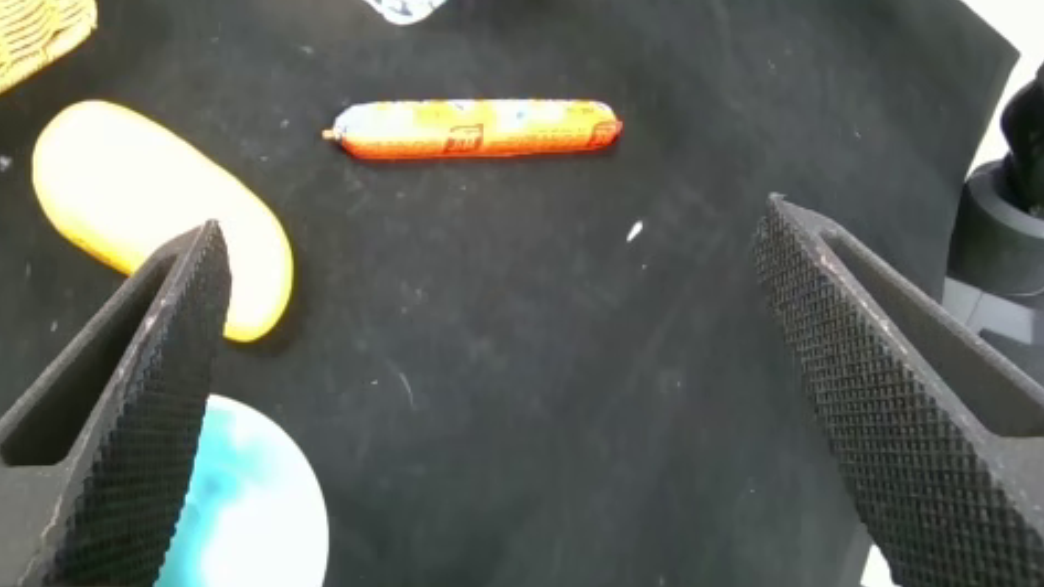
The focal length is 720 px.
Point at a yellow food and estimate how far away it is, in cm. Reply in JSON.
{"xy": [131, 186], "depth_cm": 27.5}
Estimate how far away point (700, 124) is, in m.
0.458
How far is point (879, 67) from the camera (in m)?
0.554
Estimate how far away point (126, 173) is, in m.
0.276
